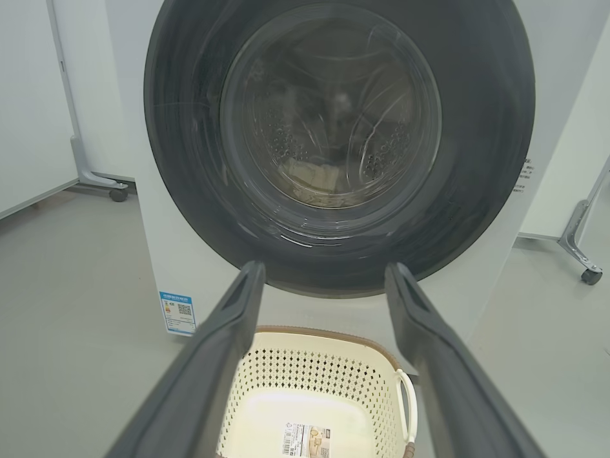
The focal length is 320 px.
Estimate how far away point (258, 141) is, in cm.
47.9
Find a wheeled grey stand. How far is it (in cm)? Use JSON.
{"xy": [87, 176], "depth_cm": 127.7}
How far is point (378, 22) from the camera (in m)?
0.36
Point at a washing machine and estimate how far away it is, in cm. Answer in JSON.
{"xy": [345, 123], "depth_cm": 46.6}
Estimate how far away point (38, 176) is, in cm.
108.9
